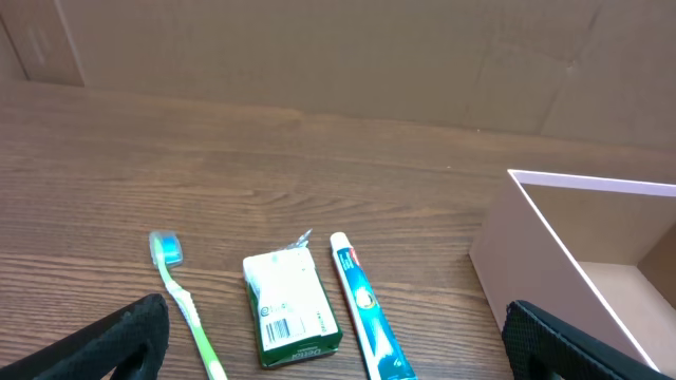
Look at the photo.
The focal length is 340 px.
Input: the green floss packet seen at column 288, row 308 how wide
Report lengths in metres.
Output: about 0.054 metres
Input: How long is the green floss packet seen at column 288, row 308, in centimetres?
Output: about 8.7 centimetres
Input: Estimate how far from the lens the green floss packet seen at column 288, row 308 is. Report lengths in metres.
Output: about 0.243 metres
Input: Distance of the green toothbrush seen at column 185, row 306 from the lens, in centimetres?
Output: about 26.1 centimetres
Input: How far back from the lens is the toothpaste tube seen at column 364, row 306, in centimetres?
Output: about 26.6 centimetres
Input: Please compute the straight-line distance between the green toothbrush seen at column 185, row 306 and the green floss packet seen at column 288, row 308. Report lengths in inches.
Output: about 3.3 inches
